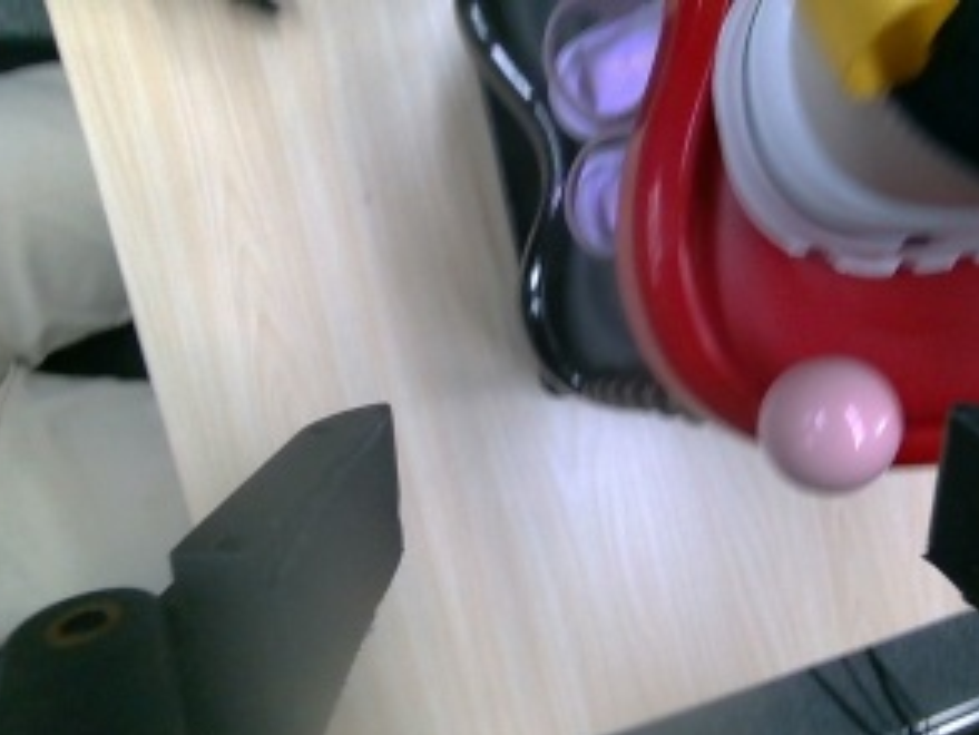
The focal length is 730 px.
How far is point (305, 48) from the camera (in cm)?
44.6
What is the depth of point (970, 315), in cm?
18.1
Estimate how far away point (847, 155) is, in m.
0.15
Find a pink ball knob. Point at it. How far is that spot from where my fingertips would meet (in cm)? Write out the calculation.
Where the fingertips would meet: pixel (657, 442), depth ~ 11.2 cm
Pink ball knob: pixel (830, 422), depth ~ 15.6 cm
Ahead = object depth - fingertip depth = 15.6 - 11.2 = 4.4 cm
Right of the fingertips ~ 4.0 cm
Down from the fingertips ~ -0.2 cm
Total distance = sqrt(ahead**2 + right**2 + down**2) = sqrt(4.4**2 + 4.0**2 + (-0.2)**2) = 5.9 cm
